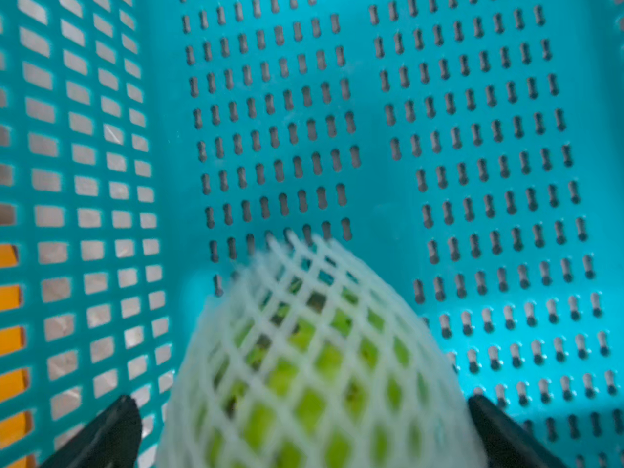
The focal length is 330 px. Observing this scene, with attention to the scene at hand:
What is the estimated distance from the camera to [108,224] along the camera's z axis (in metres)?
0.117

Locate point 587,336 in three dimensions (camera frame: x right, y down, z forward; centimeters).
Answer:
(11.7, 4.1, 14.9)

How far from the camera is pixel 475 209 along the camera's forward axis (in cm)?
15.1

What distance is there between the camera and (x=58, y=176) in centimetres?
10.1

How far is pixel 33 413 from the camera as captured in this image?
3.44 inches

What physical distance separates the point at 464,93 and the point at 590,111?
0.053 metres

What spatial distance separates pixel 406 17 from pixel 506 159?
0.250 feet

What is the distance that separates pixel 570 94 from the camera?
0.151 m

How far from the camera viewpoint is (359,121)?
154 mm

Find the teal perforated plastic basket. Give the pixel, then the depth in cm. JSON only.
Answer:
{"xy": [468, 93], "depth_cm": 15.5}

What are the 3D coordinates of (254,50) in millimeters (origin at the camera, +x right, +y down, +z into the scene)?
(-28, -83, 155)

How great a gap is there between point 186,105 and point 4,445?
0.133 m

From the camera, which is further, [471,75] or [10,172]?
[471,75]

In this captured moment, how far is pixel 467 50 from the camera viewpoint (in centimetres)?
15.3

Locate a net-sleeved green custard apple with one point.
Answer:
[315,388]

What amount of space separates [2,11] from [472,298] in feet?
0.634

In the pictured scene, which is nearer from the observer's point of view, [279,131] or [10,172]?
[10,172]

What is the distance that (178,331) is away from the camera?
14.6cm
